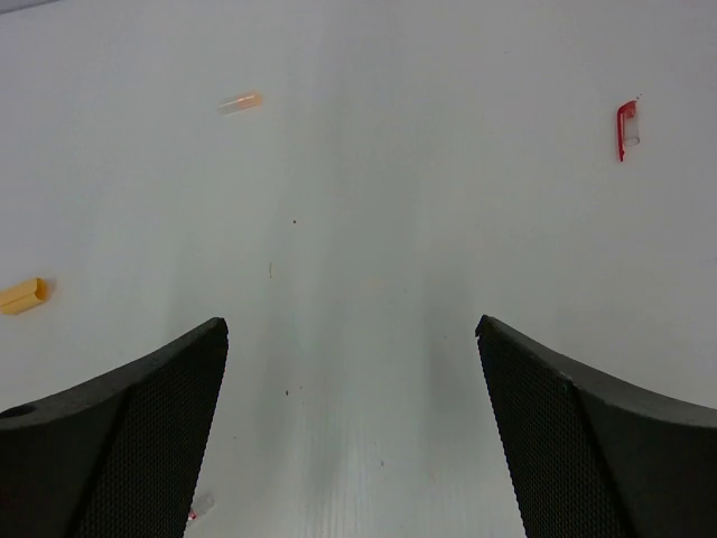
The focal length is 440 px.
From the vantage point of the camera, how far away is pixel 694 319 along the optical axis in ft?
0.887

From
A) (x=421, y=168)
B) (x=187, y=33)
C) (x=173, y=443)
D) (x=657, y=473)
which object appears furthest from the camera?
(x=187, y=33)

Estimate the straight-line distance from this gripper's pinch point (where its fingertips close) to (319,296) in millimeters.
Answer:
187

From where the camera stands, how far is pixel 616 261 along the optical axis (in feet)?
0.961

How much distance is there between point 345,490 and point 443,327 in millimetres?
125

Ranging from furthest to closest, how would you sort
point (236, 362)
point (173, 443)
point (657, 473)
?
1. point (236, 362)
2. point (173, 443)
3. point (657, 473)

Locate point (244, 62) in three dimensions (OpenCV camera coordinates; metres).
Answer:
(-0.113, -0.211, 0.443)

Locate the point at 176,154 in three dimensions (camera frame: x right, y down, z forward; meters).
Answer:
(-0.173, -0.112, 0.420)

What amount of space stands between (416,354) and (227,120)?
286 millimetres

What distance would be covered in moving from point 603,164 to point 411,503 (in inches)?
10.68

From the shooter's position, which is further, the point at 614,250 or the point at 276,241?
the point at 276,241

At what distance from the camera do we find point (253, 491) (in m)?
0.295

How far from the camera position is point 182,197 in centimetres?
39.9

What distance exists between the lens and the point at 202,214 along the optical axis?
387 mm

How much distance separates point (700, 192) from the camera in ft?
0.972

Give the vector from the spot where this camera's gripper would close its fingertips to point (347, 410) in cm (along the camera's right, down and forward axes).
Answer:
(-0.4, 7.5, 15.1)

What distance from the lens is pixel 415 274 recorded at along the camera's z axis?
12.69 inches

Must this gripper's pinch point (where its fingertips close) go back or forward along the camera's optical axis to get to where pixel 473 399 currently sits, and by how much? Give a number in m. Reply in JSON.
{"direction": "forward", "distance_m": 0.135}

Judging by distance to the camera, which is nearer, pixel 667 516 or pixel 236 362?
pixel 667 516

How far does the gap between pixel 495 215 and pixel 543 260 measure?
48 mm

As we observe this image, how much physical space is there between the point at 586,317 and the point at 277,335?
216 mm

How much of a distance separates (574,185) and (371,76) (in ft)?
0.660

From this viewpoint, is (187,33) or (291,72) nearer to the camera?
(291,72)

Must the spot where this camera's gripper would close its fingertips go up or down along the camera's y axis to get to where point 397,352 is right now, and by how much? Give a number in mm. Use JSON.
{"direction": "down", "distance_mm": 37}

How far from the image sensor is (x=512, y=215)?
1.052 feet

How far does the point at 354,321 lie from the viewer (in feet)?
1.052

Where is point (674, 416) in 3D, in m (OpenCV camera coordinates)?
(0.052, 0.024, 0.070)
